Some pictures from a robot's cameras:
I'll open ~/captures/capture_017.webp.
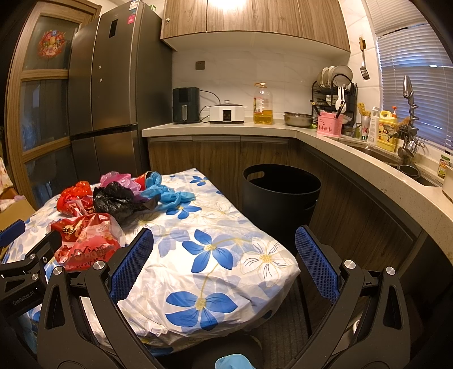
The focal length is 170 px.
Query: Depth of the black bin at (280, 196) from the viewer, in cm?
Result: The distance from the camera to the black bin at (280, 196) comes out to 36.2 centimetres.
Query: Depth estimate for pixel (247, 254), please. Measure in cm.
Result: Pixel (247, 254) sits 29.7 centimetres from the camera.
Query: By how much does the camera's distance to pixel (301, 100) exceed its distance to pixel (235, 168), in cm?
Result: From the camera, pixel (301, 100) is more distant than pixel (235, 168) by 28.2 centimetres.
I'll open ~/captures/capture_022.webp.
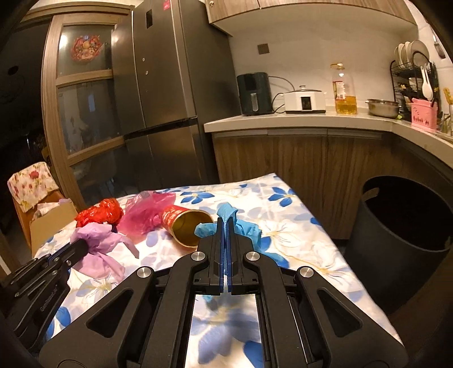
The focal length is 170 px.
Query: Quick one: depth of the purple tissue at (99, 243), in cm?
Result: Relative to the camera, the purple tissue at (99, 243) sits at a depth of 13.7 centimetres.
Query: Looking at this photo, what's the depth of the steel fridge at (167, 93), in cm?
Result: From where the picture was taken, the steel fridge at (167, 93) is about 80.7 centimetres away.
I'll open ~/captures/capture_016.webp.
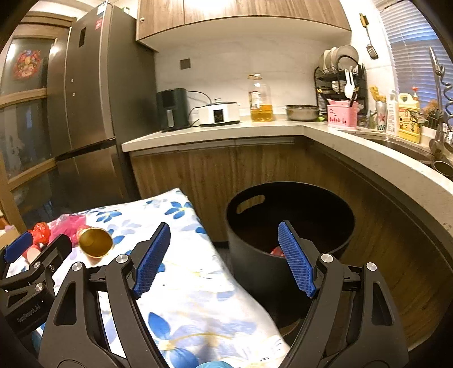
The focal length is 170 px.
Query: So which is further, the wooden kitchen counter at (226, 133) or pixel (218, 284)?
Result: Depth comparison of the wooden kitchen counter at (226, 133) and pixel (218, 284): the farther is the wooden kitchen counter at (226, 133).
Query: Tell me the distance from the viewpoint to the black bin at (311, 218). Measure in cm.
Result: The depth of the black bin at (311, 218) is 34.9 centimetres.
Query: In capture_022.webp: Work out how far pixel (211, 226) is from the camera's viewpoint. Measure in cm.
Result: The distance from the camera to pixel (211, 226) comes out to 13.2 centimetres.
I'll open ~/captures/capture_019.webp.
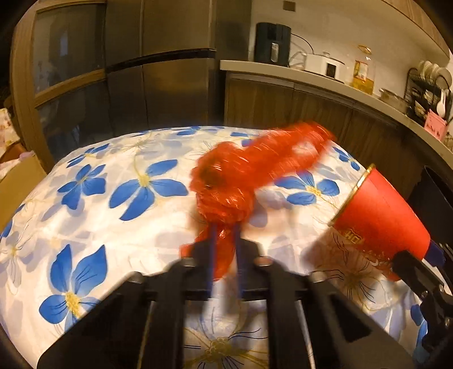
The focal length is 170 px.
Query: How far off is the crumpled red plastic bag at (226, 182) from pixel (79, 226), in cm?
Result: Taking depth into account, pixel (79, 226) and the crumpled red plastic bag at (226, 182) are 16.6 centimetres apart.
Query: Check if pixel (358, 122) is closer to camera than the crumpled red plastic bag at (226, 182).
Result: nope
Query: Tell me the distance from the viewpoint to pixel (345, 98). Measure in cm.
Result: The depth of pixel (345, 98) is 57.4 centimetres.
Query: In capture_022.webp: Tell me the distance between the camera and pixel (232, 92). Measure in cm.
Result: Measured from the camera, pixel (232, 92) is 121.1 centimetres away.
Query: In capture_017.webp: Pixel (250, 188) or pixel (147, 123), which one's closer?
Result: Of the two, pixel (147, 123) and pixel (250, 188), the one nearest the camera is pixel (250, 188).
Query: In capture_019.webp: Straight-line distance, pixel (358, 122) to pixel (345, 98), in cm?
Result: The estimated distance from pixel (345, 98) to pixel (358, 122) is 13.1 centimetres.
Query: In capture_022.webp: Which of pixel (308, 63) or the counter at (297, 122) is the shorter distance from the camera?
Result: For pixel (308, 63) versus the counter at (297, 122), closer to the camera is the counter at (297, 122).
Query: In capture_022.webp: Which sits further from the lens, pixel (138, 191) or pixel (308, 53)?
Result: Seen from the camera, of pixel (308, 53) and pixel (138, 191) the further one is pixel (138, 191).
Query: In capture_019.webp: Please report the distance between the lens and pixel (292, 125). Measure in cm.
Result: Looking through the camera, pixel (292, 125) is about 75.1 centimetres away.
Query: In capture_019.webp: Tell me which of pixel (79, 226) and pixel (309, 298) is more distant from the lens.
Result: When pixel (79, 226) and pixel (309, 298) are compared by camera distance, the farther is pixel (79, 226).
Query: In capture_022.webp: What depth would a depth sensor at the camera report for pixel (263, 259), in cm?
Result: From where the picture was taken, pixel (263, 259) is about 7.8 centimetres away.
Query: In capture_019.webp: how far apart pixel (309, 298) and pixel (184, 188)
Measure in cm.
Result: The estimated distance from pixel (184, 188) to pixel (309, 298) is 17.1 centimetres.
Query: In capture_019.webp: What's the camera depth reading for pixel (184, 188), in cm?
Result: Measured from the camera, pixel (184, 188) is 20.0 centimetres away.
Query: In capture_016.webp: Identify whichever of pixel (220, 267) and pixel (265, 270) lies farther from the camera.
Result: Seen from the camera, of pixel (220, 267) and pixel (265, 270) the further one is pixel (220, 267).
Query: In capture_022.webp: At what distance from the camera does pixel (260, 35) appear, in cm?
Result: Pixel (260, 35) appears at a camera distance of 99.7 centimetres.
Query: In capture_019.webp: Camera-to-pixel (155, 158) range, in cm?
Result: The distance from the camera to pixel (155, 158) is 24.8 centimetres.
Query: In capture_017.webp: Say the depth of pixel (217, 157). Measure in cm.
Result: The camera sees pixel (217, 157) at a depth of 106.7 centimetres.
